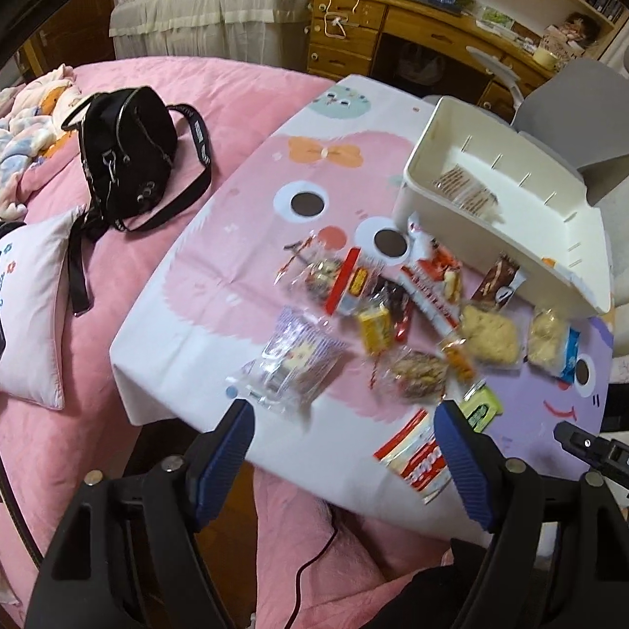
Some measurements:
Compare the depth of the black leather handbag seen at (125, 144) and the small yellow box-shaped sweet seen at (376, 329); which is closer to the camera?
small yellow box-shaped sweet

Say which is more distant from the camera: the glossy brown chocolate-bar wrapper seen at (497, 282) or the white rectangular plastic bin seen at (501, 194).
white rectangular plastic bin

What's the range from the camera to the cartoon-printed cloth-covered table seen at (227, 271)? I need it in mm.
314

